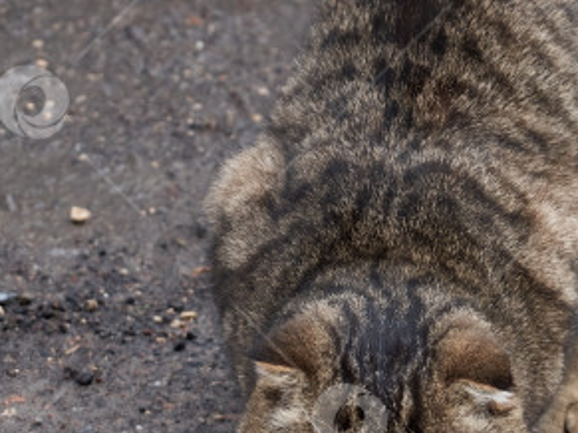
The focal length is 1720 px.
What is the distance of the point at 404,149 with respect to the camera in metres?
4.58

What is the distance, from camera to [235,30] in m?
6.97

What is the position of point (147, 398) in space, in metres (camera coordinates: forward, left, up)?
(5.20, 0.42, -0.54)

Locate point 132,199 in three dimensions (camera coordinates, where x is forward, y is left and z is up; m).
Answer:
(6.13, 0.55, 0.06)

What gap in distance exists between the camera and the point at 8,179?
245 inches

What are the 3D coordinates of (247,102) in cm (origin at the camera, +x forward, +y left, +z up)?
(660, 15, 43)

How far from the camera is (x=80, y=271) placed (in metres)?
5.76

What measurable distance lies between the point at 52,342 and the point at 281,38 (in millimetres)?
1963

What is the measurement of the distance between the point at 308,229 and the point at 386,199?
0.71 ft

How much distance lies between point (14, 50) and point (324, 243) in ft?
9.06

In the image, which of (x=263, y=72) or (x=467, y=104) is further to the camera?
(x=263, y=72)

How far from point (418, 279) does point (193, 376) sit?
1179 mm

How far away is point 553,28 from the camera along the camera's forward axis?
4.95 metres

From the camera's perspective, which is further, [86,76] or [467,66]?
[86,76]

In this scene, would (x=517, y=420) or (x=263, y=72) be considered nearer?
(x=517, y=420)

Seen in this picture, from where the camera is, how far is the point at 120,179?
6.24m

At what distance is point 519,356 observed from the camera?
4454 mm

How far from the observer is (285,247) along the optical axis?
14.9 feet

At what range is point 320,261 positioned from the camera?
4451 mm

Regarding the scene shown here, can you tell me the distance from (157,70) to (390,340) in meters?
2.96

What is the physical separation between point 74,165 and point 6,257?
0.61 metres
